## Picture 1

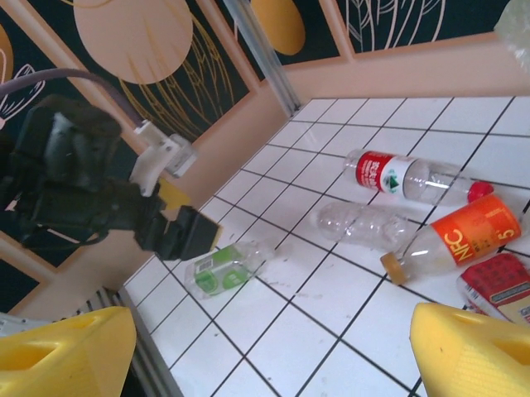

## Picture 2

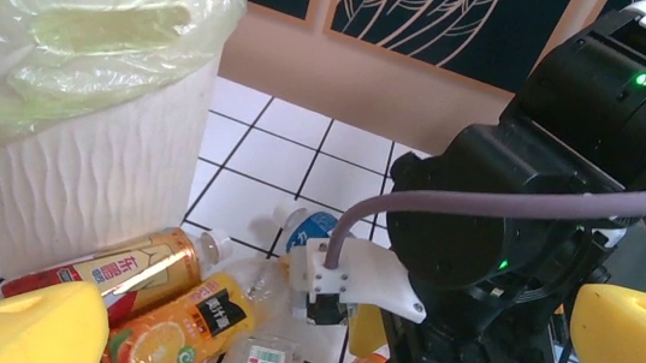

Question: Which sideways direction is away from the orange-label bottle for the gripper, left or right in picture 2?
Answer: right

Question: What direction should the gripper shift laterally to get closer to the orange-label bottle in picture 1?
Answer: right

